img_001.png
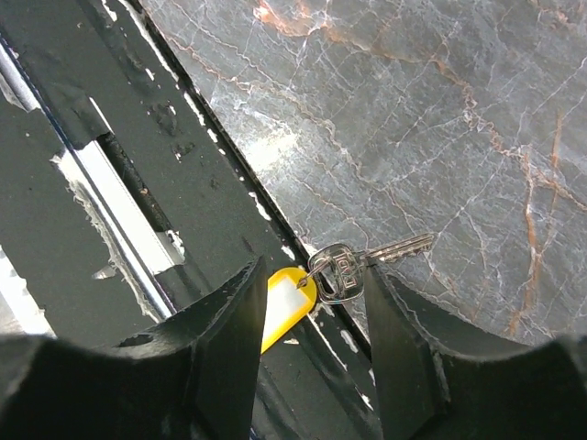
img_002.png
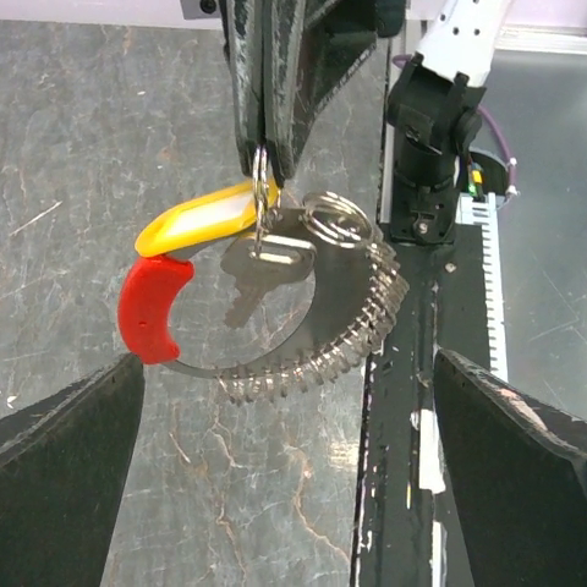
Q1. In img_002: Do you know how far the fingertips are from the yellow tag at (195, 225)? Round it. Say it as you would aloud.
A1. Four centimetres

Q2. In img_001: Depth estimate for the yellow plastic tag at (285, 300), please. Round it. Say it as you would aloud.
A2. Seventeen centimetres

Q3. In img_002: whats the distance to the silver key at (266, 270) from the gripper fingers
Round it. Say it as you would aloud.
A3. Three centimetres

